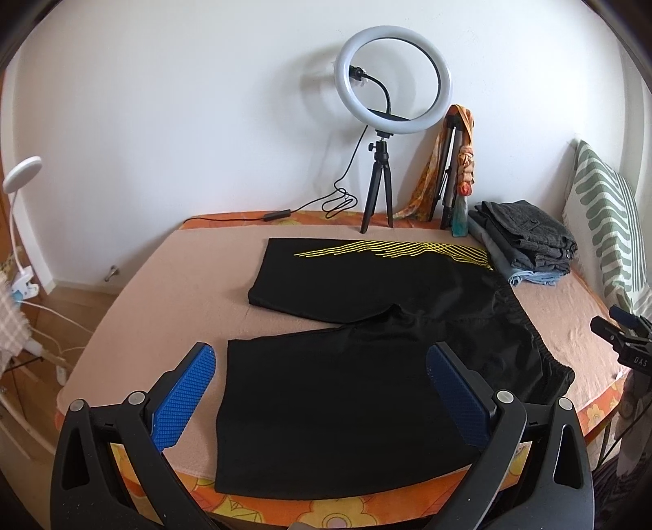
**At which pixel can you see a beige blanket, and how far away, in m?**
(171,294), 0.350 m

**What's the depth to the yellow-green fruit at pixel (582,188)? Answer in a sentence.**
I don't see the yellow-green fruit anywhere in the frame.

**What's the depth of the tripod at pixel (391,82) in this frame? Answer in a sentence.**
In camera coordinates, the tripod at pixel (391,82) has a depth of 0.438 m.

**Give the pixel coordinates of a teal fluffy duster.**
The camera can't see the teal fluffy duster from here.

